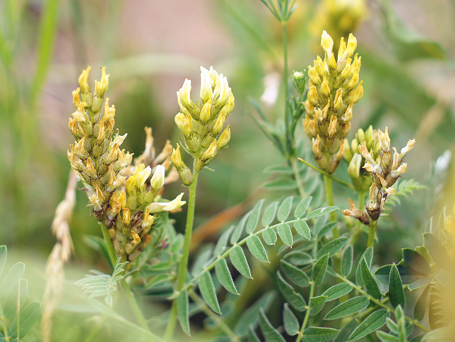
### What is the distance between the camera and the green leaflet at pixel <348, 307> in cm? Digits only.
19.5

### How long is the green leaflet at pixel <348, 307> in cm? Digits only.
1.8

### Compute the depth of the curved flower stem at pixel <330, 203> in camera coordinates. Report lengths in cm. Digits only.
21.2

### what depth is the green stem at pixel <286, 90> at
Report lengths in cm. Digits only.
22.4

